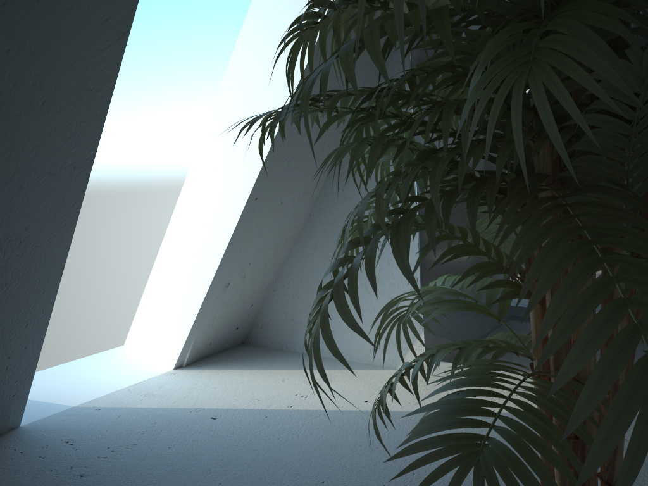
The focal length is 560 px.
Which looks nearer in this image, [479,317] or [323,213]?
[479,317]

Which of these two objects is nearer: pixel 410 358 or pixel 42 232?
pixel 42 232

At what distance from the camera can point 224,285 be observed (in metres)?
2.36

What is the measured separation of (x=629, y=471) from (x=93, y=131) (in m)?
1.39

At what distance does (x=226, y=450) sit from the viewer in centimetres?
169

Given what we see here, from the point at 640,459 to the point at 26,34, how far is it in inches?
50.5

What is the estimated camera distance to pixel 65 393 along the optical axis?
2227 millimetres

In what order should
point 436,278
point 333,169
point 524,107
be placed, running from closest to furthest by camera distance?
1. point 524,107
2. point 436,278
3. point 333,169

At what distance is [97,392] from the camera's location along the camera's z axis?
2256mm

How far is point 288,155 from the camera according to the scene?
210 centimetres

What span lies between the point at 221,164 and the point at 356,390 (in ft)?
3.28

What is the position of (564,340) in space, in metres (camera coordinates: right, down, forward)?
(0.19, 0.08, 0.45)

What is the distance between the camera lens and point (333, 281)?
0.66 meters

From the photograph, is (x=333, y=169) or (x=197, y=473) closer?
(x=197, y=473)

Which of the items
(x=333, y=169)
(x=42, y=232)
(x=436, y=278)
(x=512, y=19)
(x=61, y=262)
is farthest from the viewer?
(x=333, y=169)

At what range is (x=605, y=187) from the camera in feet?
1.96

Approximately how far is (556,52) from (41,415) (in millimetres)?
2164

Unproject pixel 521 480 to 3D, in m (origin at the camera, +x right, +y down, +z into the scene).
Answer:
(0.18, 0.22, 0.52)

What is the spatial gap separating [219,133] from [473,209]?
166 cm

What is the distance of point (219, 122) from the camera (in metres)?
2.13

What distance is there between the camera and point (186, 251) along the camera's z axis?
2.34 m

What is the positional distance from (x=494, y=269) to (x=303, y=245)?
5.96 feet

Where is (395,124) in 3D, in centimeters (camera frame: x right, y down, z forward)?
(9, -15, 72)
